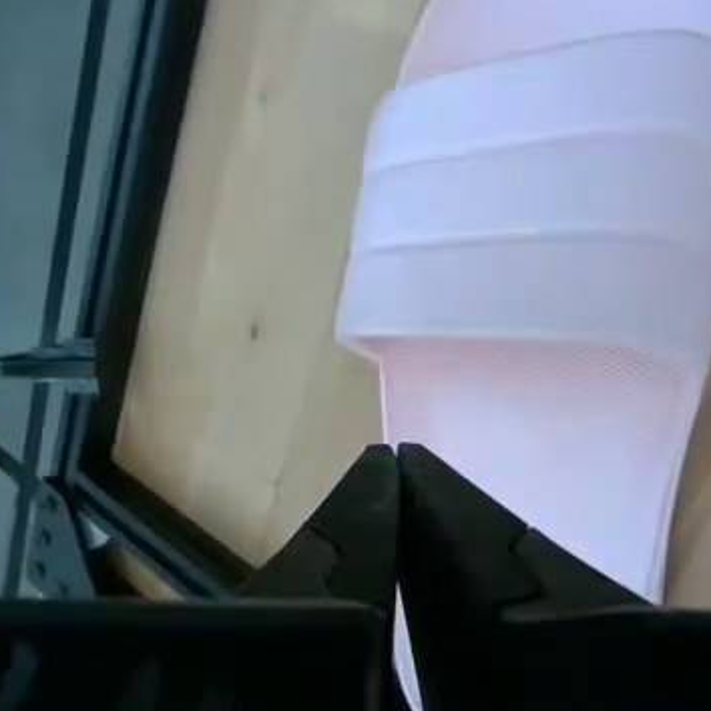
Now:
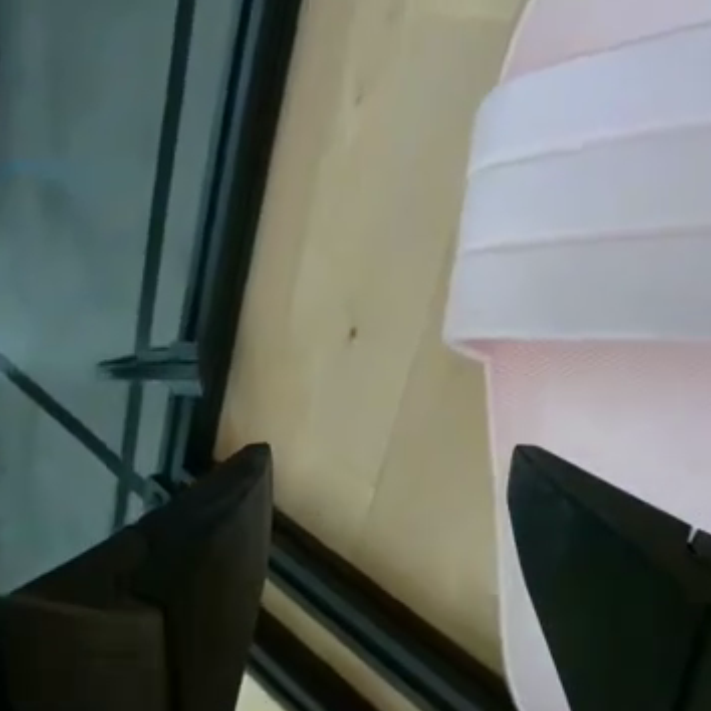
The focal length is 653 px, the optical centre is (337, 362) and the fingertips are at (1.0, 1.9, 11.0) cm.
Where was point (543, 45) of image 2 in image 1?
[435, 55]
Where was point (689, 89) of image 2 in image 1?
[558, 104]
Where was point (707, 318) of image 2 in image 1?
[572, 318]
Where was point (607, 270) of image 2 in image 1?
[485, 271]
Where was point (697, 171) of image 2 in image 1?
[564, 181]
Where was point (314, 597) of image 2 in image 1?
[212, 600]
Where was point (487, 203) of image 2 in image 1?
[379, 205]
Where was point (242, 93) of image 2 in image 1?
[145, 82]
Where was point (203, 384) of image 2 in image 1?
[100, 382]
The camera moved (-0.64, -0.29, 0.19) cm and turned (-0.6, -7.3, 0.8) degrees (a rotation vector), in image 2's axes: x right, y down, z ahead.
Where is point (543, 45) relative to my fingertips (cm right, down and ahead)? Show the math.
In image 1: (435, 55)
Lens distortion: small
Without the rotation = (435, 55) rotated by (0.6, 7.3, -0.8) degrees = (518, 36)
Disparity in x = 518 − 543 = -25 px
Pixels from centre = 518 − 337 = 181 px
Depth = (focal length × move right − pixels from centre × move ahead) / disparity = (653 × (-0.64) − 181 × 0.19) / (-25) = (-417.92 − 34.39) / (-25) = -452.31 / (-25) = 18.1 cm
Right of the camera = (x − centre x) × depth / focal length = (543 − 337) × 18.1 / 653 = 5.7 cm
Down from the camera = (y − centre y) × depth / focal length = (45 − 362) × 18.1 / 653 = -8.8 cm
Offset = (right, down, depth) − fingertips = (5.7, -8.8, 18.1) − (1.0, 1.9, 11.0) = (4.7, -10.7, 7.1) cm
If I closed now, would that point be between the fingertips? no
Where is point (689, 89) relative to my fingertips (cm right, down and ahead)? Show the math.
In image 1: (558, 104)
Lens distortion: small
Without the rotation = (558, 104) rotated by (0.6, 7.3, -0.8) degrees = (653, 78)
Disparity in x = 653 − 689 = -36 px
Pixels from centre = 653 − 337 = 316 px
Depth = (focal length × move right − pixels from centre × move ahead) / disparity = (653 × (-0.64) − 316 × 0.19) / (-36) = (-417.92 − 60.04) / (-36) = -477.96 / (-36) = 13.3 cm
Right of the camera = (x − centre x) × depth / focal length = (689 − 337) × 13.3 / 653 = 7.2 cm
Down from the camera = (y − centre y) × depth / focal length = (89 − 362) × 13.3 / 653 = -5.6 cm
Offset = (right, down, depth) − fingertips = (7.2, -5.6, 13.3) − (1.0, 1.9, 11.0) = (6.2, -7.5, 2.3) cm
If I closed now, would that point be between the fingertips? no
